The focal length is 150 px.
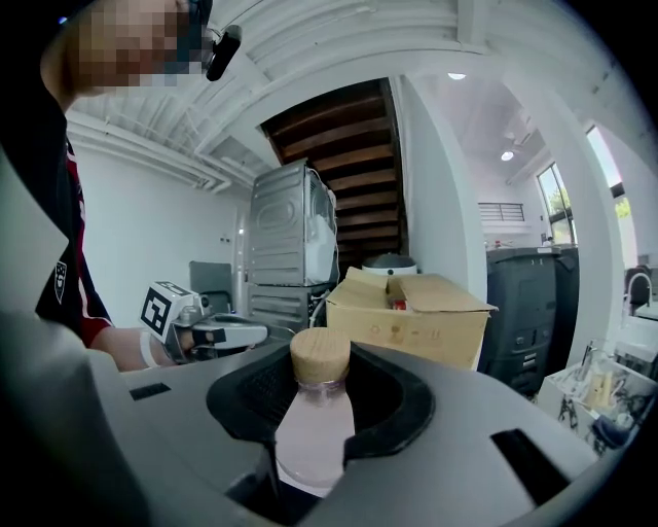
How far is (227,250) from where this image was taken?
227.9 cm

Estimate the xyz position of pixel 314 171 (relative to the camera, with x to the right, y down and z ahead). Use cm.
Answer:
(-10.0, -65.0, 100.6)

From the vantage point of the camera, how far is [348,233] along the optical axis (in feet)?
7.97

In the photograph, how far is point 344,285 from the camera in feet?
2.76

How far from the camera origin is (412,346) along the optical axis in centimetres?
41.0

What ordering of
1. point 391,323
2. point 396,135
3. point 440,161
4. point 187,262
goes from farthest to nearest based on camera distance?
point 187,262
point 396,135
point 440,161
point 391,323

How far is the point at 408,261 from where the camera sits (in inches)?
51.51

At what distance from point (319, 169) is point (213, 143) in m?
1.27

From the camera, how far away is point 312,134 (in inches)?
54.39

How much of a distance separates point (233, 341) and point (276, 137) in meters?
1.94

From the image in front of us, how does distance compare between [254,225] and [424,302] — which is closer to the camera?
[424,302]

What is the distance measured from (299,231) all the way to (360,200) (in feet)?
4.29

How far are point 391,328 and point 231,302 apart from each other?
234.3cm

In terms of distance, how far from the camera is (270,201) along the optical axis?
100.3cm

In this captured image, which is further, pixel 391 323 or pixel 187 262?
pixel 187 262

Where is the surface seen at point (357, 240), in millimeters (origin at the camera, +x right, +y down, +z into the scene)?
(476, -372, 2507)

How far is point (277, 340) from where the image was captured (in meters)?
0.93

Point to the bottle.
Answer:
[313, 428]
